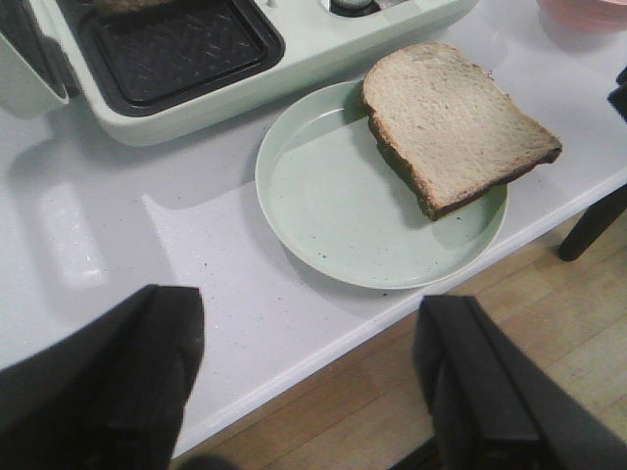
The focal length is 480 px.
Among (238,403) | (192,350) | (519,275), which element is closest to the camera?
(192,350)

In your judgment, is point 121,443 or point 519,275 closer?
point 121,443

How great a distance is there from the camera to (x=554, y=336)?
1133 mm

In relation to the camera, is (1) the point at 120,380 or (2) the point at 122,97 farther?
(2) the point at 122,97

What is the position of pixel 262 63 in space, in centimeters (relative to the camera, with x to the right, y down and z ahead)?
(-3.9, -11.1, 35.5)

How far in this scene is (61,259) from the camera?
341mm

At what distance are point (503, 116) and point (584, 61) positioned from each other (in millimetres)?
154

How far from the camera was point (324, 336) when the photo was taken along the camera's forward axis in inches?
12.50

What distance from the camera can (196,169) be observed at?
1.245 feet

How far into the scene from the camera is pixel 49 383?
7.2 centimetres

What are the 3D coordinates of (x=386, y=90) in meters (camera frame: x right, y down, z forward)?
(0.057, -0.096, 0.379)

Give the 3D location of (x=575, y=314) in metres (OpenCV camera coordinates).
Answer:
(0.627, 0.244, 1.162)

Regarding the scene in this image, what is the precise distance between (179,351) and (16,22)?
26.9cm

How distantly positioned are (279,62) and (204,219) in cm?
13.0

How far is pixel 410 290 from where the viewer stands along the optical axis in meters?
0.330

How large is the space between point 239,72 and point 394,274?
183 millimetres

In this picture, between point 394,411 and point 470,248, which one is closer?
point 470,248

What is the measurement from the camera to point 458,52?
39.5 centimetres

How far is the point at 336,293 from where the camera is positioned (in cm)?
33.1

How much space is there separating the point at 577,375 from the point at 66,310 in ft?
3.673

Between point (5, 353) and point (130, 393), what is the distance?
290 mm

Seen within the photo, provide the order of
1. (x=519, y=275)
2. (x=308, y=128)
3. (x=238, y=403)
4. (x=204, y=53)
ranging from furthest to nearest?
(x=519, y=275) > (x=308, y=128) > (x=204, y=53) > (x=238, y=403)

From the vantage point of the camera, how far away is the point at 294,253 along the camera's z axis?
1.047 ft
